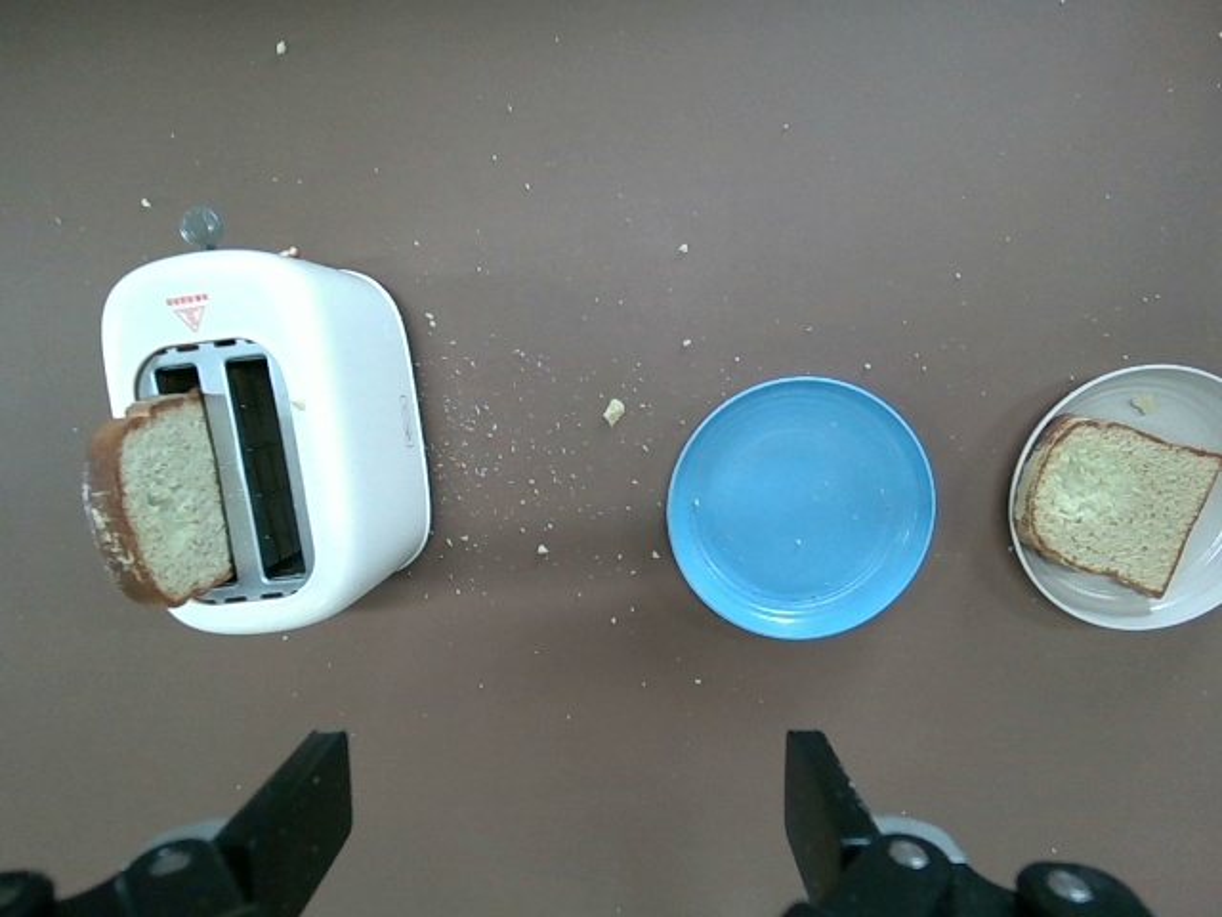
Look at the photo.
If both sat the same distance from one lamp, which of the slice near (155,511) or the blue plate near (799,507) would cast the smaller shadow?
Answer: the slice
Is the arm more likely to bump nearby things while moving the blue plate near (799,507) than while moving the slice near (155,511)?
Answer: yes
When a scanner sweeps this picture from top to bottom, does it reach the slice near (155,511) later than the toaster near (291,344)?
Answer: yes
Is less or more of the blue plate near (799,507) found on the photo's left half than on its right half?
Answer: less
